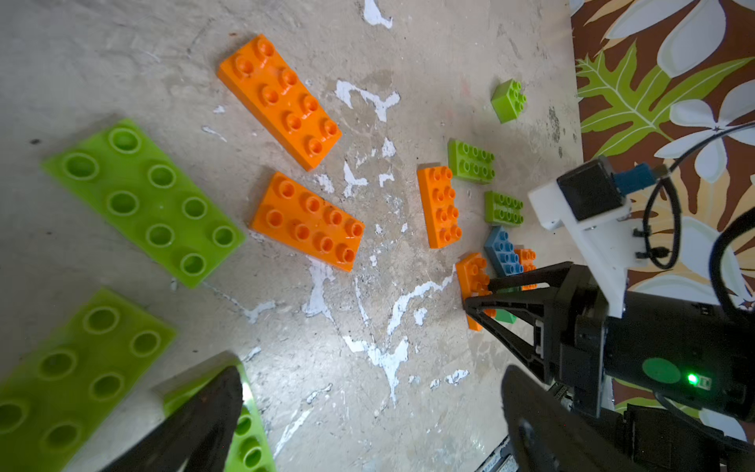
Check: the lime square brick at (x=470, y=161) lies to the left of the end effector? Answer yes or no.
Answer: No.
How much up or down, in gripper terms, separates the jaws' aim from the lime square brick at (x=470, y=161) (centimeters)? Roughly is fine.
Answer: Up 3cm.
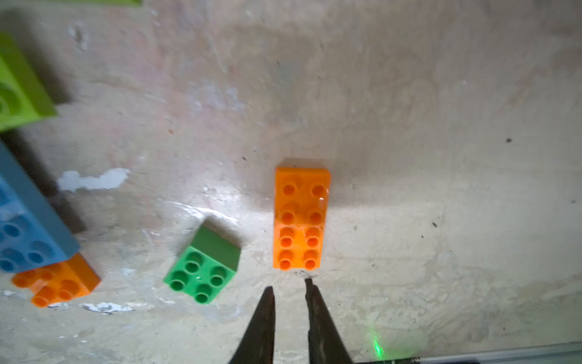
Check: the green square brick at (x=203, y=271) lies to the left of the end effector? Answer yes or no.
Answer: Yes.
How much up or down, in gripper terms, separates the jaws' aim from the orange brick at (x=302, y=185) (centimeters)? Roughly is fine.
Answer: Up 3cm.
